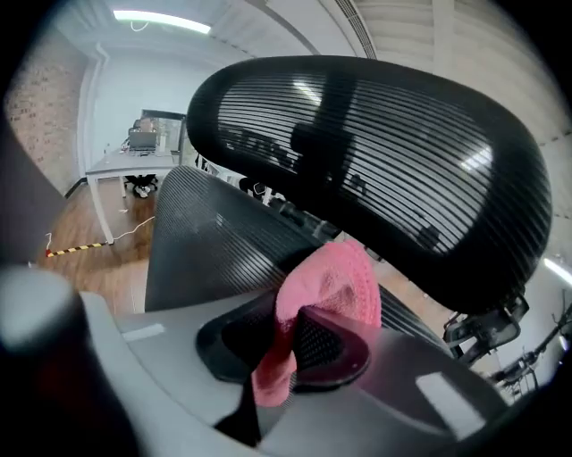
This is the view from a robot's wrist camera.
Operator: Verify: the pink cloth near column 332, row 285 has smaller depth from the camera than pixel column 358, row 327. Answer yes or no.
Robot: No
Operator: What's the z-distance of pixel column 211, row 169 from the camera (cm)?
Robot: Estimated at 208.9 centimeters.
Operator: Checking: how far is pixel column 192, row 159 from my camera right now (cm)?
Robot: I'd estimate 252.6 centimeters.
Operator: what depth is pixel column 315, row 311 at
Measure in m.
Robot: 0.079 meters.
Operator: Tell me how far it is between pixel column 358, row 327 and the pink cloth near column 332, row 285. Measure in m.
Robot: Around 0.035 meters, point to point.
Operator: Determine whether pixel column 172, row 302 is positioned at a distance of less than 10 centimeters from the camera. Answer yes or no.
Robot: No
